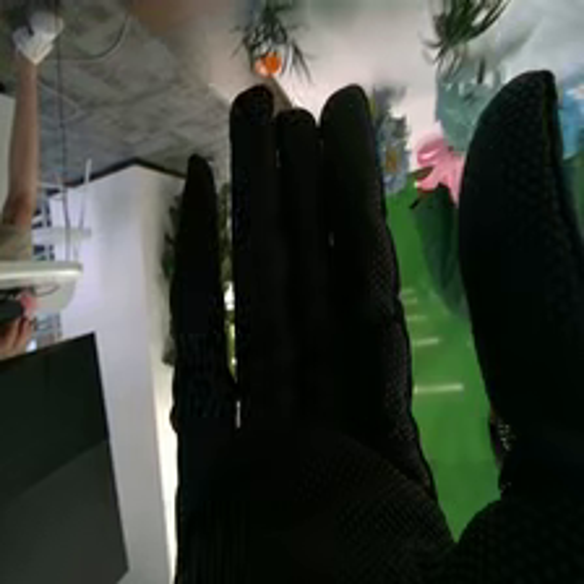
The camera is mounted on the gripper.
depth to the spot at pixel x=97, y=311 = 2.47 m.
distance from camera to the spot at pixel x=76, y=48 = 1.36 m.
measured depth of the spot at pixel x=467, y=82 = 0.17 m.
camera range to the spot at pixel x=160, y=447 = 2.47 m.
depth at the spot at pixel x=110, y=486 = 0.69 m.
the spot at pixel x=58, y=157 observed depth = 2.00 m.
